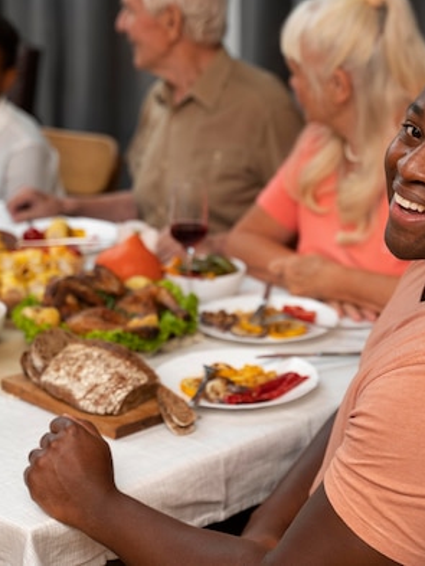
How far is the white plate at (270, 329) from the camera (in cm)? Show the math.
Opposite edges: (198, 321), (340, 317)
True size ≈ 27.6 cm
Size in the image = √((340 - 198)² + (321 - 317)²) = 142 px
Focal length ≈ 1130 px
Depth = focal length × true size / size in the image = 1130 × 27.6 / 142 = 219.6 cm
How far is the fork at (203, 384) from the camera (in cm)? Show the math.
Opposite edges: (211, 365), (194, 408)
True size ≈ 7.2 cm
Size in the image = √((211 - 194)² + (408 - 365)²) = 46 px
Depth = focal length × true size / size in the image = 1130 × 7.2 / 46 = 176.9 cm
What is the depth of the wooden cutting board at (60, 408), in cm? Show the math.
Opposite edges: (1, 388), (162, 418)
True size ≈ 24.3 cm
Size in the image = √((162 - 1)² + (418 - 388)²) = 164 px
Depth = focal length × true size / size in the image = 1130 × 24.3 / 164 = 167.4 cm
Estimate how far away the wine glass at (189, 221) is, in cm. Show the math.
Opposite edges: (187, 180), (189, 274)
True size ≈ 18.9 cm
Size in the image = √((189 - 187)² + (274 - 180)²) = 94 px
Depth = focal length × true size / size in the image = 1130 × 18.9 / 94 = 227.2 cm
